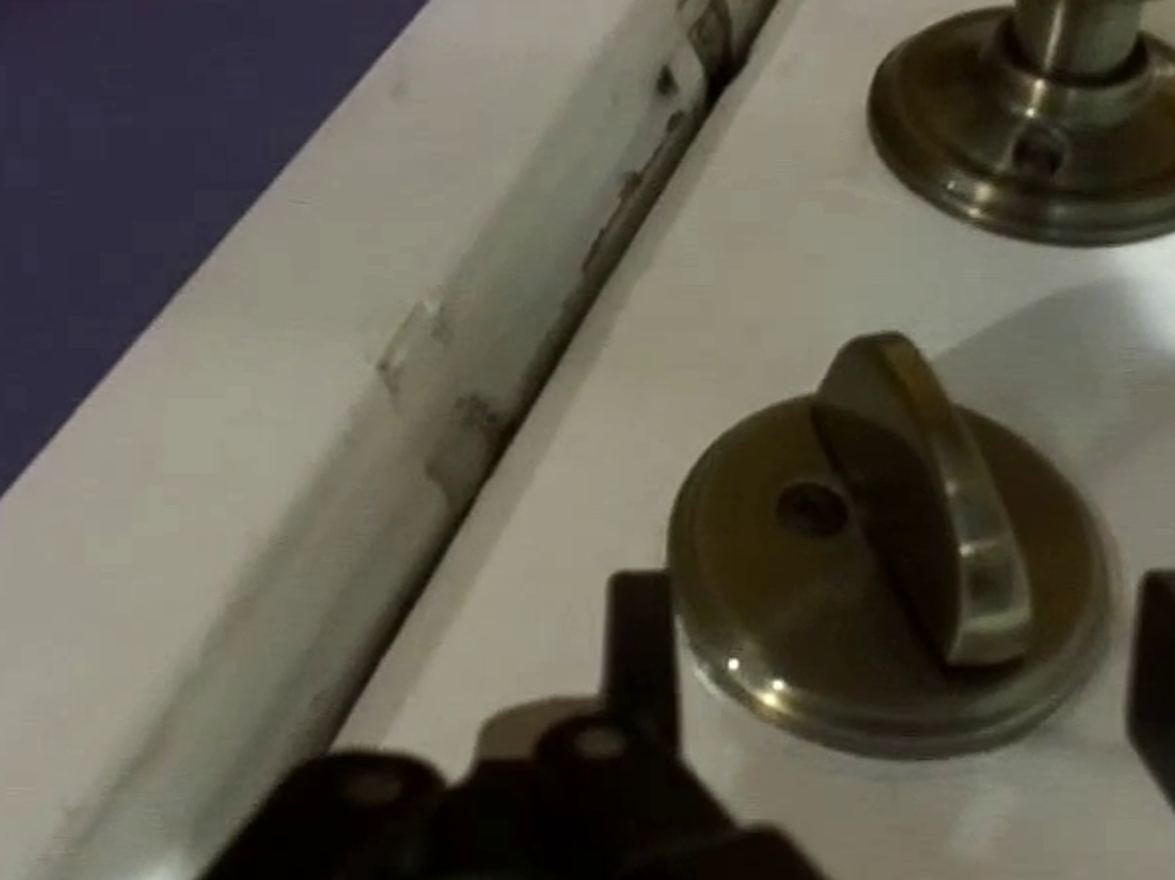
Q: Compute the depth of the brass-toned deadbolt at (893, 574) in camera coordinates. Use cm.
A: I'd estimate 20.1cm.
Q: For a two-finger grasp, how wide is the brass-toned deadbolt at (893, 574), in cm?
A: Around 6.2cm, I'd say.
